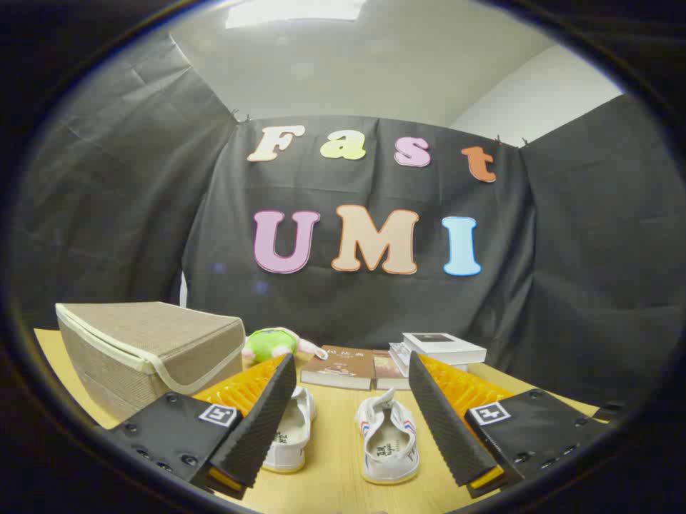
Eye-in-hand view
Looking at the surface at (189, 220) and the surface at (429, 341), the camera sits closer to the surface at (429, 341).
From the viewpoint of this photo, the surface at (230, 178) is 108.2 centimetres away.
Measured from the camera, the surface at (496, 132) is 111.2 centimetres away.
